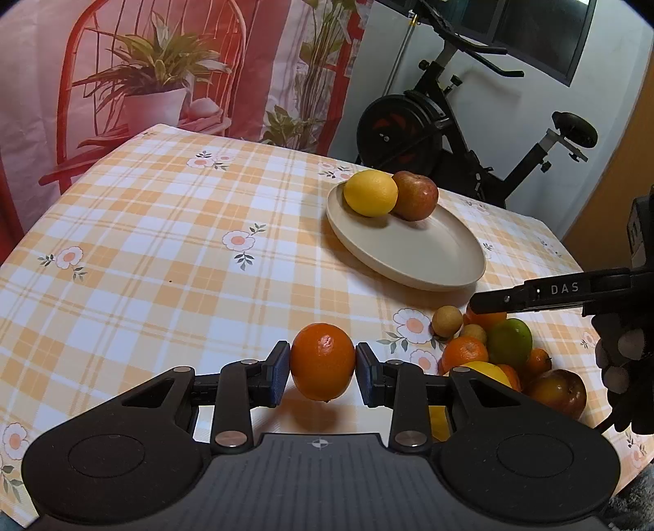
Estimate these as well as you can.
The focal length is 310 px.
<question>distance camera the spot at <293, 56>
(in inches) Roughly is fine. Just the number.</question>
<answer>26</answer>
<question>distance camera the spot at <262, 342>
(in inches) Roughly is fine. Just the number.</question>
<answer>8</answer>
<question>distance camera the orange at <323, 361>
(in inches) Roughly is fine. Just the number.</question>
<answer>5</answer>
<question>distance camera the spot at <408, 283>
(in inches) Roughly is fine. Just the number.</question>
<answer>10</answer>
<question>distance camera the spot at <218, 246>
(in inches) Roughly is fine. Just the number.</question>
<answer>11</answer>
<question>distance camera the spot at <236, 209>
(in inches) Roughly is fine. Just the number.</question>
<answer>12</answer>
